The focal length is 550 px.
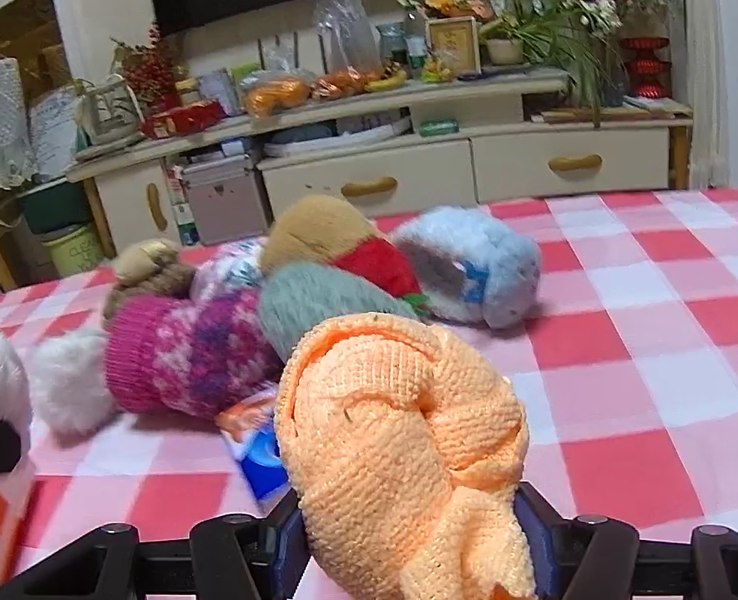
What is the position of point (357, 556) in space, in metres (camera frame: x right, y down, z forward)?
(-0.003, 0.054, 0.109)

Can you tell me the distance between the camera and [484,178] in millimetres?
1319

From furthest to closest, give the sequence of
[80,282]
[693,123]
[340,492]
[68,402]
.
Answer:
[693,123] > [80,282] > [68,402] > [340,492]

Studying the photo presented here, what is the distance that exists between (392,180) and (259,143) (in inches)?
14.37

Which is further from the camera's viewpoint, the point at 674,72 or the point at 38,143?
the point at 38,143

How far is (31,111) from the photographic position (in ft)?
5.145

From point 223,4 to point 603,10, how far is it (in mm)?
1014

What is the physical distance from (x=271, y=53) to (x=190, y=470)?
1476 mm

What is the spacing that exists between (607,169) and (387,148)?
54.0cm

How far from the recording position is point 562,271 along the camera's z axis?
1.165 ft

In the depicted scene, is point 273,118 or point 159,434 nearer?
point 159,434

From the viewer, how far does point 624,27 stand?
128.1 centimetres

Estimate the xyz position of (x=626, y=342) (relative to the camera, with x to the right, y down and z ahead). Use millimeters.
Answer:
(138, 21, 278)

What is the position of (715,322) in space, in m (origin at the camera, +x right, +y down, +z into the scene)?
(0.197, 0.009, 0.277)

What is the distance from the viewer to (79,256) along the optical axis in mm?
1605

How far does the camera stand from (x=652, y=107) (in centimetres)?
120.8

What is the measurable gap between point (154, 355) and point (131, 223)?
1361 mm

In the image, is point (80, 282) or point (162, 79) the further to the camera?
point (162, 79)

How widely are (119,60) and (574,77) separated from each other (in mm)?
1318

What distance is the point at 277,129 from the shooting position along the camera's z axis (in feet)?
4.379

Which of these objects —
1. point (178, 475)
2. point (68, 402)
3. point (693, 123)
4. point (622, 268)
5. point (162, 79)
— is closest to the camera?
point (178, 475)

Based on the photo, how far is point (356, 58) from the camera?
1.307 metres

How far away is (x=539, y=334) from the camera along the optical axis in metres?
0.299
